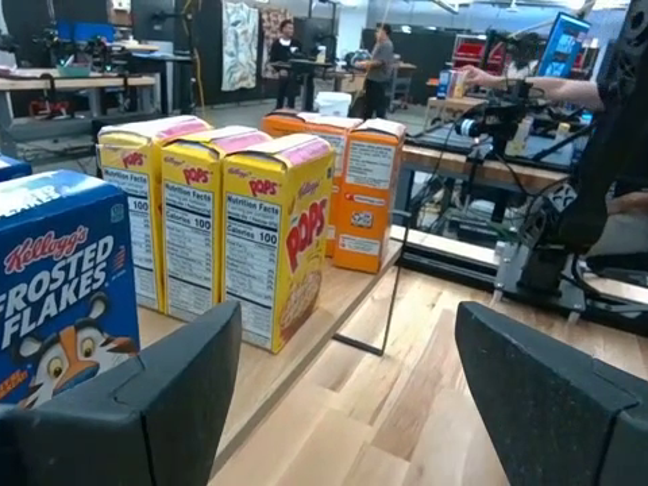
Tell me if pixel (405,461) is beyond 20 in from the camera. No.
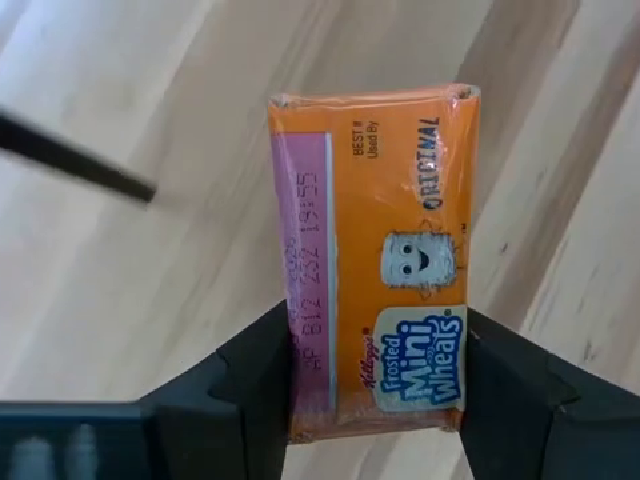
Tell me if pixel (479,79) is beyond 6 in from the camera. Yes.
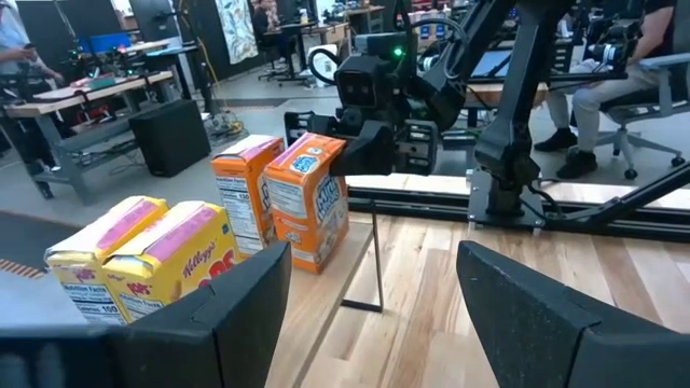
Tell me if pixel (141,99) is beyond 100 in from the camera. Yes.
